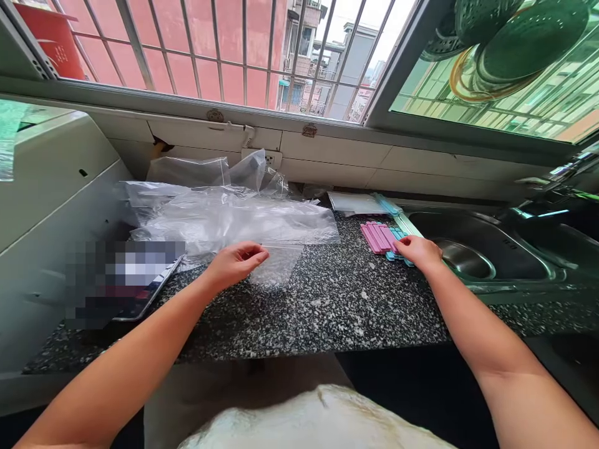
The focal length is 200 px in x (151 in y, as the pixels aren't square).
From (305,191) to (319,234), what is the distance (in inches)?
9.74

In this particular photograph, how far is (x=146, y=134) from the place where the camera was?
0.515m

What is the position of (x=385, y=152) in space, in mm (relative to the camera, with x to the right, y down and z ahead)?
(274, -305, 631)

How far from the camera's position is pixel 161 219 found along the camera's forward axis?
0.423 metres

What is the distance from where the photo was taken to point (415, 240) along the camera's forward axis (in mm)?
428

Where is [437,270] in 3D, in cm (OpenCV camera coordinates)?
(25.1, 11.2, 36.2)

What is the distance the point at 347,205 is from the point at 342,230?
119 mm

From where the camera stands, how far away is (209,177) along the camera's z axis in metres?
0.541

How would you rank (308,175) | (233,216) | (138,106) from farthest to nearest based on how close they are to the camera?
(308,175) → (138,106) → (233,216)

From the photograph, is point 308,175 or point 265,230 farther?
point 308,175

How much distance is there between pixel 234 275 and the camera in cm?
27.4

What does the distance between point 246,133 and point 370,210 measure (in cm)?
44.4

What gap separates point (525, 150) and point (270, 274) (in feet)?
3.249

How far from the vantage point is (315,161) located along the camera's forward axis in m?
0.648

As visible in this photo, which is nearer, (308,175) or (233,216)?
(233,216)

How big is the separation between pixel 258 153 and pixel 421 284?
53.8 cm

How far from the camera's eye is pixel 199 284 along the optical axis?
0.258 m

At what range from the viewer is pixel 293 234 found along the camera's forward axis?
0.473m

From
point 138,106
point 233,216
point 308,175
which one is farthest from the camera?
point 308,175

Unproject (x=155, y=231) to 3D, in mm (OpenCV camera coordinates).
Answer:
(-293, 19, 394)

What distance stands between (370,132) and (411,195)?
1.349 ft

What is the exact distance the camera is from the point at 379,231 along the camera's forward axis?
51.7cm
